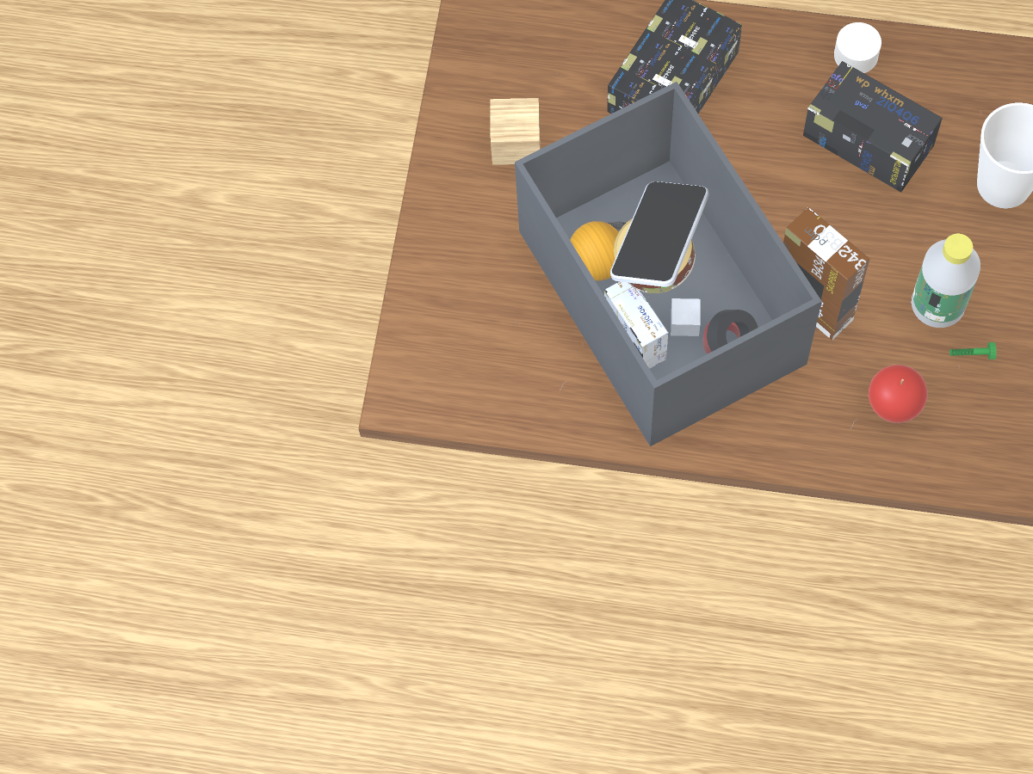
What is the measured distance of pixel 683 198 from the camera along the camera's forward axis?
237.8 cm

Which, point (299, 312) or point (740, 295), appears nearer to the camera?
point (740, 295)

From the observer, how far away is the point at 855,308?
7.965 ft

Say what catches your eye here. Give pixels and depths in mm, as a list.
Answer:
- block [685, 317]: 2433 mm
- box [828, 268]: 2322 mm

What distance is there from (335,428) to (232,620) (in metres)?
0.342

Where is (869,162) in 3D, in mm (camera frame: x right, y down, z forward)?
(402, -256, 2506)

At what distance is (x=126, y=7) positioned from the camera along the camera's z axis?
374.8 centimetres

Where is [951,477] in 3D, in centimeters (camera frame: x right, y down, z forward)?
(47.2, 9.8, 238.9)

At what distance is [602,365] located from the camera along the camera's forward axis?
244.6 cm

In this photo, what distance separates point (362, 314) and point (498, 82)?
98.5 centimetres

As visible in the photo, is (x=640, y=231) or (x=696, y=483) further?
(x=696, y=483)

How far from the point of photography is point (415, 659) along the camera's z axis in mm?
3304

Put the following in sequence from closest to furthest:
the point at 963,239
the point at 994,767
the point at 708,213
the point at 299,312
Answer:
1. the point at 963,239
2. the point at 708,213
3. the point at 994,767
4. the point at 299,312

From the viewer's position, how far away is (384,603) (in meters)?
3.338

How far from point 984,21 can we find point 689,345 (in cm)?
147.6

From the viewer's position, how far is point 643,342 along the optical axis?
237.4 centimetres

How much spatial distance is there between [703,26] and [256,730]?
52.13 inches

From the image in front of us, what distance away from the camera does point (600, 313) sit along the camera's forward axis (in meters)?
2.324
